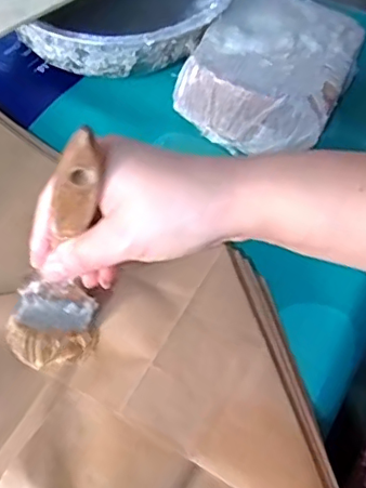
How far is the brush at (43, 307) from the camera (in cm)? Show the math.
Edge pixels: (94, 135), (23, 363)
Actual size parallel to the image plane ~ 13.3 cm
Size in pixels = sqrt((94 - 23)**2 + (363 - 135)**2) = 239 px
Focal length ~ 600 px
Distance from the camera = focal length * actual size / size in pixels = 600 * 13.3 / 239 = 33.4 cm
